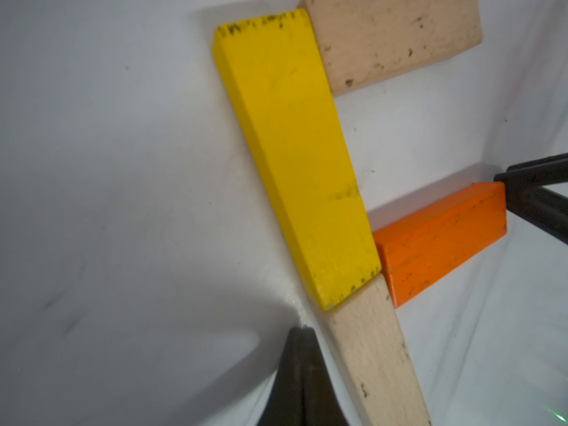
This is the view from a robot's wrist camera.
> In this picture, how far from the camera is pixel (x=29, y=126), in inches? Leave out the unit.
2.5
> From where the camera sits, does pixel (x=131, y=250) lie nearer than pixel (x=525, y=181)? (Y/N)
Y
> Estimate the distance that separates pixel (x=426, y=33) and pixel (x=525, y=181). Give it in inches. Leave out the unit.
3.3
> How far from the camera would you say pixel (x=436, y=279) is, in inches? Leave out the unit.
4.2
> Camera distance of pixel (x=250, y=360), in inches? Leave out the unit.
3.6
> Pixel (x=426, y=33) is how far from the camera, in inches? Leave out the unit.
3.4
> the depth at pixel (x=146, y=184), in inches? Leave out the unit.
2.8
